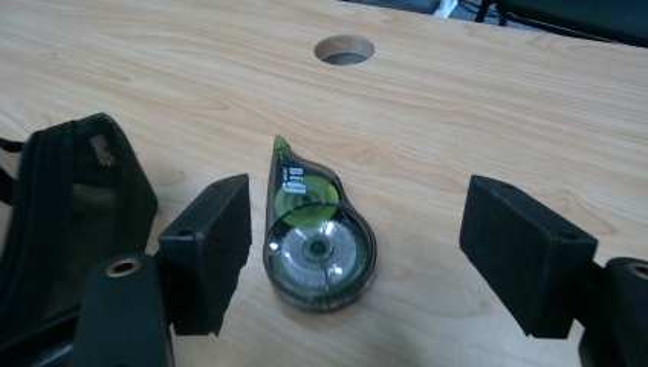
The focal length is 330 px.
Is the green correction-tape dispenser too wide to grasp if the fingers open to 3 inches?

No

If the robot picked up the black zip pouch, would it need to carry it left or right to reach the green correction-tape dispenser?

right

